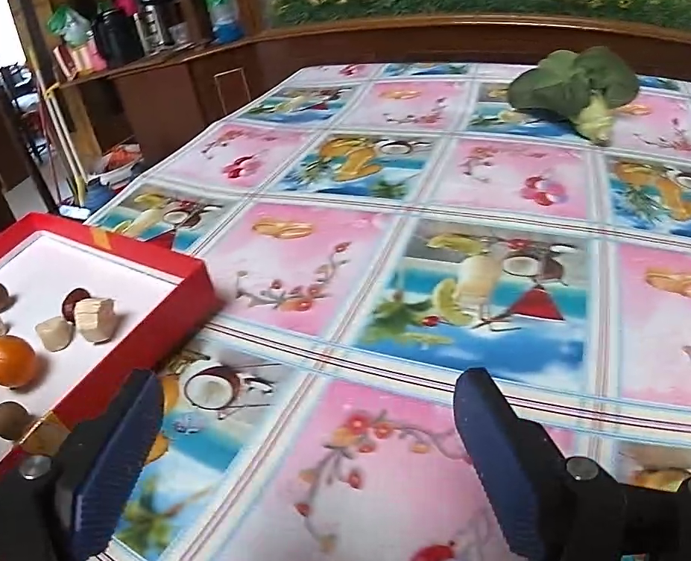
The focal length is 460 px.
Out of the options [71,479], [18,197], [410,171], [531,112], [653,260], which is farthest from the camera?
[18,197]

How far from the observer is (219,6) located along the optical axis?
51.32 inches

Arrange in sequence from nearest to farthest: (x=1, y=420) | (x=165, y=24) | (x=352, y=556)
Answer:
(x=352, y=556) < (x=1, y=420) < (x=165, y=24)

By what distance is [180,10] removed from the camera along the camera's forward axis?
1430 mm

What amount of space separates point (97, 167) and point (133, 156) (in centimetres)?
25.6

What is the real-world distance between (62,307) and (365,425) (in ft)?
0.69

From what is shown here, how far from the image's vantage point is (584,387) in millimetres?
201

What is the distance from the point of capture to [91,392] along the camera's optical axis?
20.1cm

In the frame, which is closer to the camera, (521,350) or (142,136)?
(521,350)

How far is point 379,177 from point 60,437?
316mm

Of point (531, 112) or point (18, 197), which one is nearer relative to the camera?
point (531, 112)

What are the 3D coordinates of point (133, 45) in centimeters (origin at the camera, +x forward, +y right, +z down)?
(149.9, -82.3, -92.5)

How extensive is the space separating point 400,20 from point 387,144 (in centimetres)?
94.9

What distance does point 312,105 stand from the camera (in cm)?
56.6

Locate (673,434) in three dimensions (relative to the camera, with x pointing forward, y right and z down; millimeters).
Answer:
(167, 156, 74)

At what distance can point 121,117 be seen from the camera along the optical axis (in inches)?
77.19

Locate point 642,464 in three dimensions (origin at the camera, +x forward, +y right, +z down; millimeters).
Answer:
(161, 134, 83)

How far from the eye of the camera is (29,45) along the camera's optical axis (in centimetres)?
161.4

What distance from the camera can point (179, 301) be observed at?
9.76 inches

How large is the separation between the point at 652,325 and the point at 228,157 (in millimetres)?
426

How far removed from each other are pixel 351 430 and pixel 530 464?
0.14 m

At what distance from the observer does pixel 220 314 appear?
28.5 cm

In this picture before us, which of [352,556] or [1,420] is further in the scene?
[1,420]
